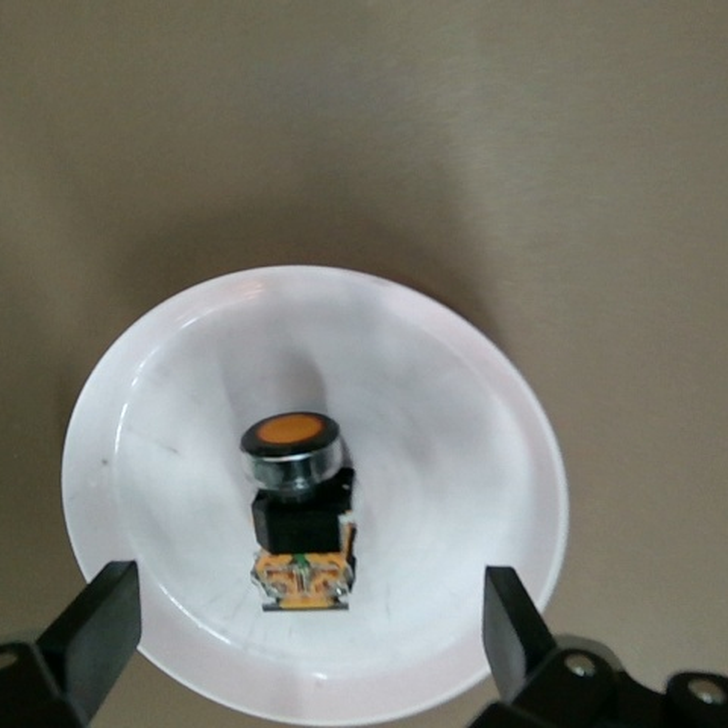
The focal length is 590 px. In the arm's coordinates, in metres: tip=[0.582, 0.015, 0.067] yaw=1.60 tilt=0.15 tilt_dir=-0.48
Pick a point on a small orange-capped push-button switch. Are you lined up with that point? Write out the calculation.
Small orange-capped push-button switch: at (296, 511)
Spot straight below the gripper: (329, 522)
Error right in the image ≈ -0.011 m
Error up in the image ≈ 0.004 m
Image right, in the arm's axes = (cos(yaw), sin(yaw)) = (cos(1.60), sin(1.60)) = (-0.029, 1.000)
Image up, in the arm's axes = (-sin(yaw), cos(yaw)) = (-1.000, -0.029)
Move = error right · image right + error up · image up = -0.011 · (-0.029, 1.000) + 0.004 · (-1.000, -0.029) = (-0.004, -0.011) m
New position = tip + move = (0.582, 0.015) + (-0.004, -0.011) = (0.578, 0.004) m
Distance to move = √((-0.004)² + (-0.011)²) = 0.012 m
Lined up (within 0.02 m)? 0.012 < 0.02, so yes
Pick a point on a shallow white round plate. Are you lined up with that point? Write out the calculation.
Shallow white round plate: at (155, 395)
Spot straight below the gripper: (329, 522)
Error right in the image ≈ -0.067 m
Error up in the image ≈ 0.035 m
Image right, in the arm's axes = (cos(yaw), sin(yaw)) = (cos(1.60), sin(1.60)) = (-0.029, 1.000)
Image up, in the arm's axes = (-sin(yaw), cos(yaw)) = (-1.000, -0.029)
Move = error right · image right + error up · image up = -0.067 · (-0.029, 1.000) + 0.035 · (-1.000, -0.029) = (-0.033, -0.068) m
New position = tip + move = (0.582, 0.015) + (-0.033, -0.068) = (0.549, -0.053) m
Distance to move = √((-0.033)² + (-0.068)²) = 0.076 m
Lined up (within 0.02 m)? 0.076 ≥ 0.02, so no
